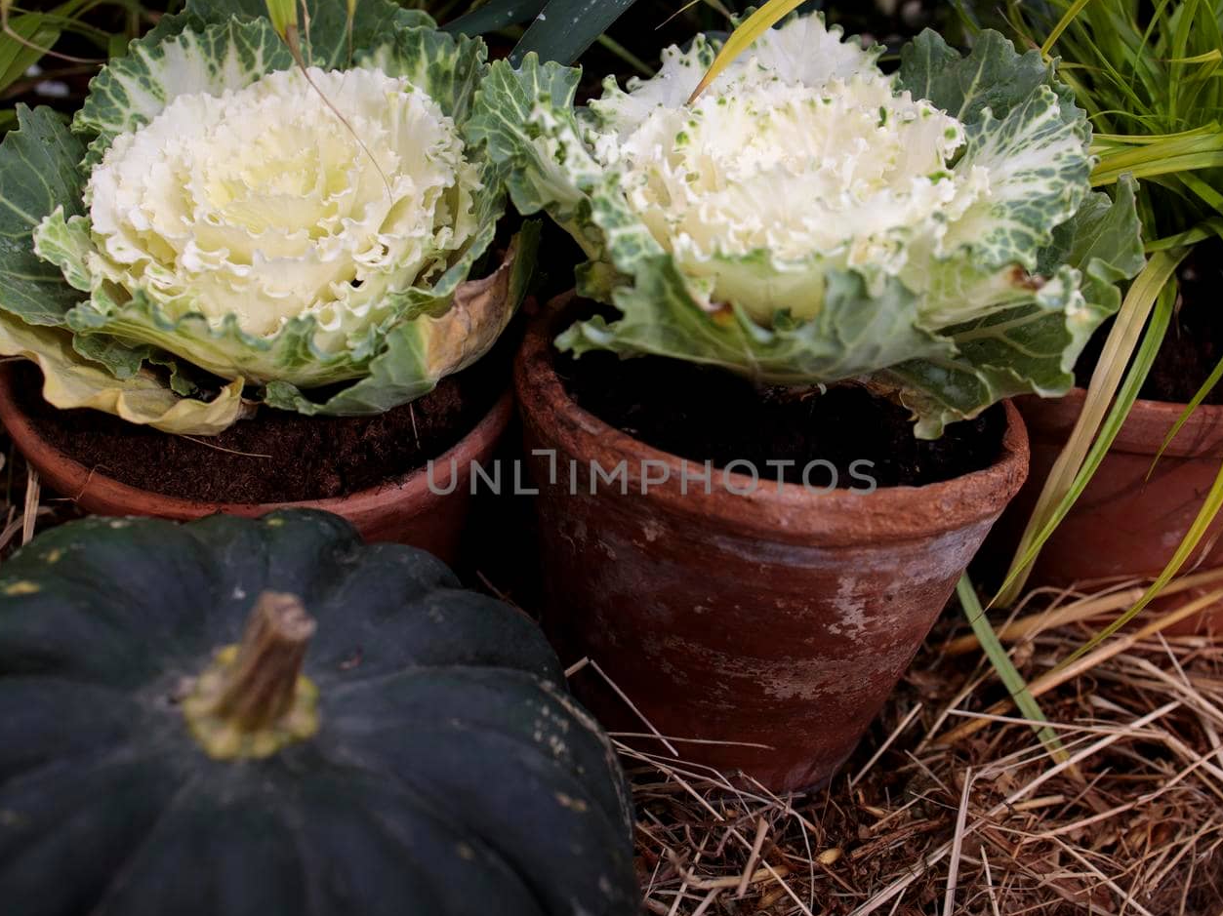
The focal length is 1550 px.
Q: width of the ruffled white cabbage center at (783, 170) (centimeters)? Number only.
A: 14.0
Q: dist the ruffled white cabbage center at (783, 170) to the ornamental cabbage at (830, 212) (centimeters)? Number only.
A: 2.2
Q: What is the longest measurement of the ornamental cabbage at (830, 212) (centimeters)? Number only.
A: 24.0
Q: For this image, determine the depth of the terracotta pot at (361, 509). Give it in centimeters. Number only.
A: 59.6
